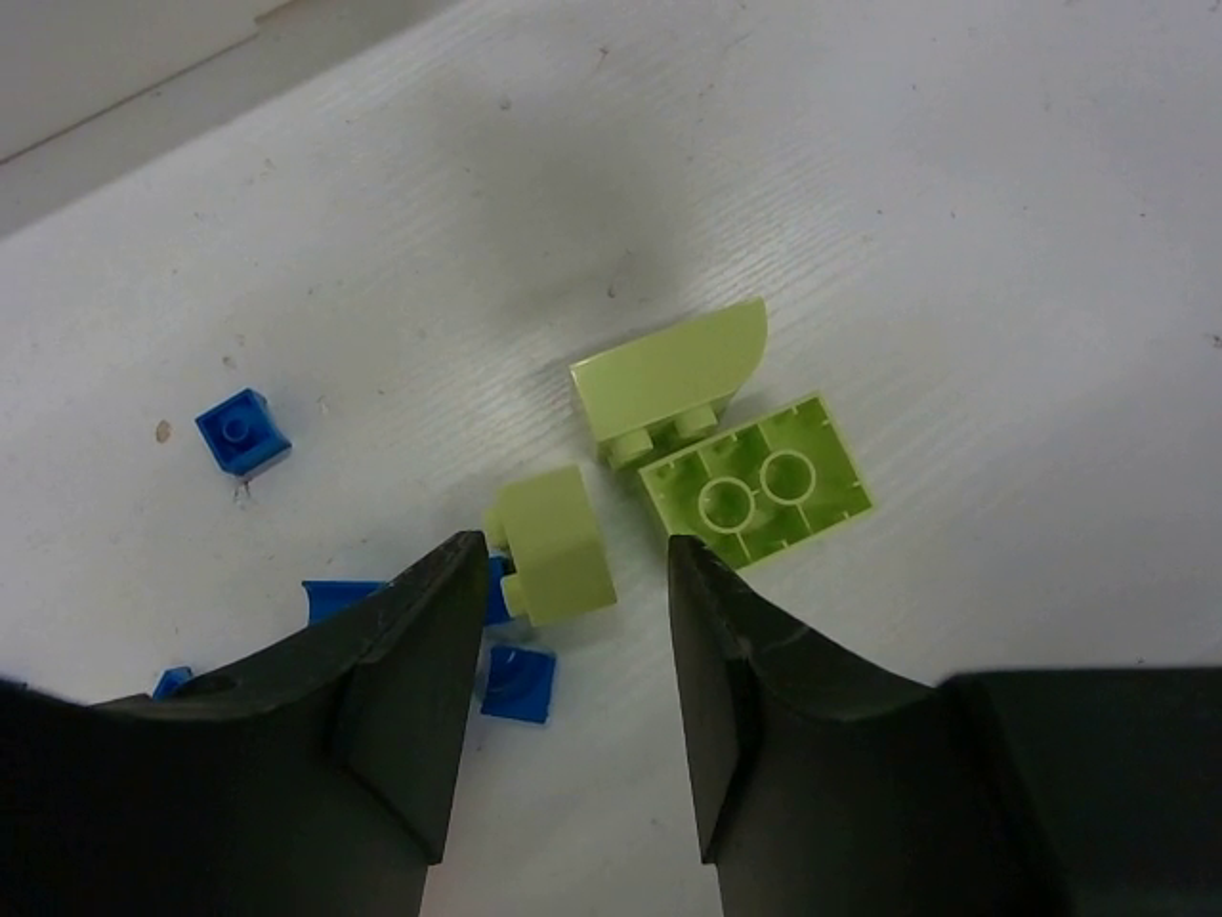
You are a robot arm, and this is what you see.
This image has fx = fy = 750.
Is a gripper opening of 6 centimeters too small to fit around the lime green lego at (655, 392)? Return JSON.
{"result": false}
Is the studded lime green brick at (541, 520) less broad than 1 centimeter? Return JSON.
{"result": false}
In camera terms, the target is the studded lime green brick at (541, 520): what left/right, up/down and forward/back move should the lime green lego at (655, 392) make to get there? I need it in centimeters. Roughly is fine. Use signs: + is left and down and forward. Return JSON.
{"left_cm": 3, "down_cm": 3, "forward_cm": 0}
